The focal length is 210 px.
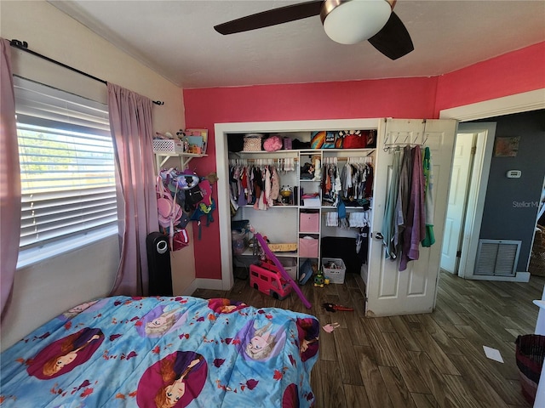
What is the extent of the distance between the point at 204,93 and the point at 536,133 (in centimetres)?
414

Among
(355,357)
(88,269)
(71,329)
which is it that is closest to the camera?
(71,329)

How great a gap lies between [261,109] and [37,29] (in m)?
1.72

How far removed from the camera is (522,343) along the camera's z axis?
1.56 m

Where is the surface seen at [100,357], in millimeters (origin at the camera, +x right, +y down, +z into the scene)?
(-849, 761, 1063)

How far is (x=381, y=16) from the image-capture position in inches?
31.3

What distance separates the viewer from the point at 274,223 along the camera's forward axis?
326 cm

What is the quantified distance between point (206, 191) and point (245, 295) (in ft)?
4.59

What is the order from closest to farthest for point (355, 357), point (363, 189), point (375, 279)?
1. point (355, 357)
2. point (375, 279)
3. point (363, 189)

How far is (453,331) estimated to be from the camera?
2100 millimetres

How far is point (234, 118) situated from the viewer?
2480mm

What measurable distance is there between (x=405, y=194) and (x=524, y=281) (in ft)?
8.76

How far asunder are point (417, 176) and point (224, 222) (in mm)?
2113

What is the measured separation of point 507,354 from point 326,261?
187cm

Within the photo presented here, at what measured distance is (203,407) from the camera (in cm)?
84

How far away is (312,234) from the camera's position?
9.81 feet

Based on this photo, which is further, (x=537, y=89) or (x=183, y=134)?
(x=183, y=134)

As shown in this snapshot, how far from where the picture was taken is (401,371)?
5.55 feet

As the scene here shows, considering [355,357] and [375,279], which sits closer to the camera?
[355,357]

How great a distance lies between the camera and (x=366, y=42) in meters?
1.57

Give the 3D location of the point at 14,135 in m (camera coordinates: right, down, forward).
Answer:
(-1.22, -0.32, 1.02)

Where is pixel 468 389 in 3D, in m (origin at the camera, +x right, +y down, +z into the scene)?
(1.42, 1.34, 1.55)

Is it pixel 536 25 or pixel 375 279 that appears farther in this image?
pixel 375 279
